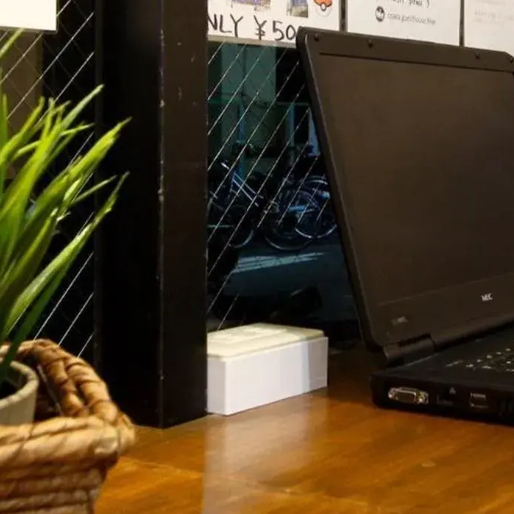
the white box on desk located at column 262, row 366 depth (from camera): 107.4 centimetres
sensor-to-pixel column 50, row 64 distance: 103.4 centimetres
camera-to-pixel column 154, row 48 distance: 102.2 centimetres
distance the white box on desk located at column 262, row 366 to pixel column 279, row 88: 26.7 centimetres
